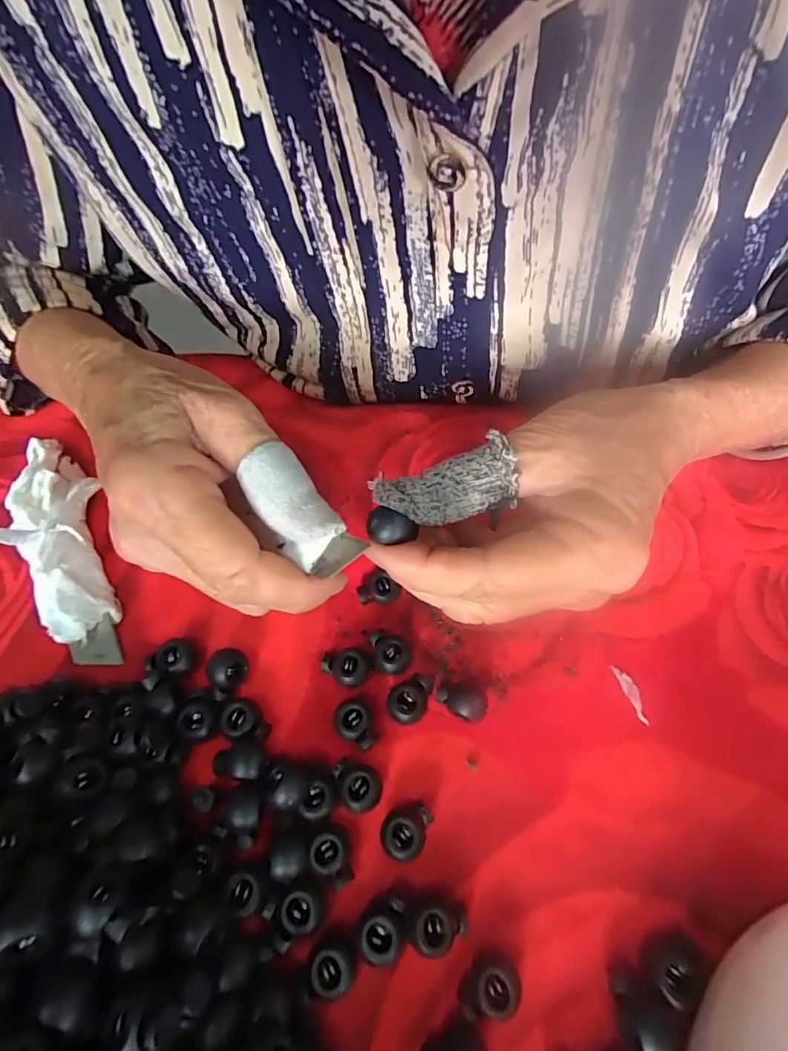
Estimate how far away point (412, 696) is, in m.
0.184
